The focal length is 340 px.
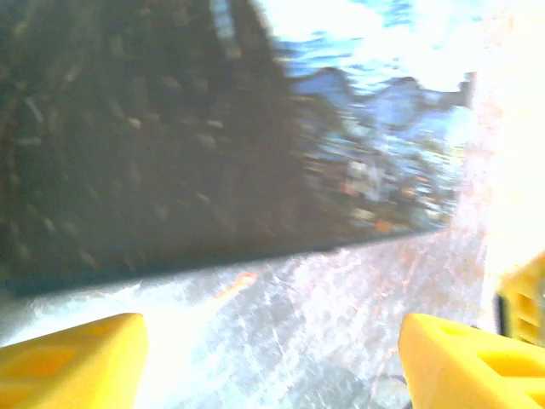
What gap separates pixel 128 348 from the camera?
0.083 m

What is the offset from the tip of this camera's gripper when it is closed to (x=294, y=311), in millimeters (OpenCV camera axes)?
(14, 26, 98)

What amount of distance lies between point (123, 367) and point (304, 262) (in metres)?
0.126

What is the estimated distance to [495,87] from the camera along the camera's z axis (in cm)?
45.9

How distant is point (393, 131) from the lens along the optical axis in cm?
8.9

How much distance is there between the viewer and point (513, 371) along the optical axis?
0.070m

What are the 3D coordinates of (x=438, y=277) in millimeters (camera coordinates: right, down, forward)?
(192, 81, 376)

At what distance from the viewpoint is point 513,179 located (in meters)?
0.542

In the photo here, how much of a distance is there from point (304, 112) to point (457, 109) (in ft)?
0.302

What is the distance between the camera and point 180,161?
45mm

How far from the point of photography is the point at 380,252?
0.860 feet

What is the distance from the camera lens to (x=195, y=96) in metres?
0.046

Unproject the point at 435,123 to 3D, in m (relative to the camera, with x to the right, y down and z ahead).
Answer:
(0.055, -0.027, 0.110)

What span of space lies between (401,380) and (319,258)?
0.698 feet

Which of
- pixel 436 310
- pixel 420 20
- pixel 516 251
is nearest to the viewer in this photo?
pixel 420 20

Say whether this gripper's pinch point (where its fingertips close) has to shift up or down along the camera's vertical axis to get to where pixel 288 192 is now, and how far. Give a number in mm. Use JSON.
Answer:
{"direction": "up", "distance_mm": 37}

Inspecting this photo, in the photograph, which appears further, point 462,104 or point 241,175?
point 462,104

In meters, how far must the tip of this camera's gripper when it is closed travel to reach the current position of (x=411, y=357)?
0.037

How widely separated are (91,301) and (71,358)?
0.161 feet

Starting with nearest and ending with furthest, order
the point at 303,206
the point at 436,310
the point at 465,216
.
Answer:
the point at 303,206
the point at 436,310
the point at 465,216

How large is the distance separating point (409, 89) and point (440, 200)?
5.0 cm

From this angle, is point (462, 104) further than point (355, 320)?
No

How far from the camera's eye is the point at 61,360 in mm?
69

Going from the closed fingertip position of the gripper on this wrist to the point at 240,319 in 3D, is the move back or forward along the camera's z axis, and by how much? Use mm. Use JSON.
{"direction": "forward", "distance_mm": 68}

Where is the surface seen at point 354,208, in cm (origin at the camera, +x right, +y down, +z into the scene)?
(2.0, 0.1, 7.9)

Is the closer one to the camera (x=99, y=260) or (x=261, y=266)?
(x=99, y=260)

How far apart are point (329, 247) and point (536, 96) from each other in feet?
2.076
